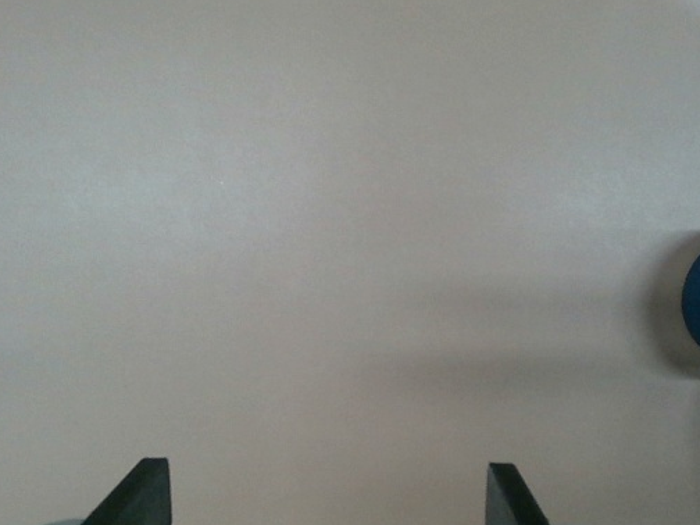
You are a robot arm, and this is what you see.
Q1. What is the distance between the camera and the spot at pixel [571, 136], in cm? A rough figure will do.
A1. ~61 cm

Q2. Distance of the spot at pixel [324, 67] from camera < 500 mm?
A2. no

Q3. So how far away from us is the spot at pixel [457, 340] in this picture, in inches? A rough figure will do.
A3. ~24 in

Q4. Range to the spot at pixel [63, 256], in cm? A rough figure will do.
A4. ~61 cm

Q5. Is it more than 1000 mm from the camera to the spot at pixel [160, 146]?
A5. no

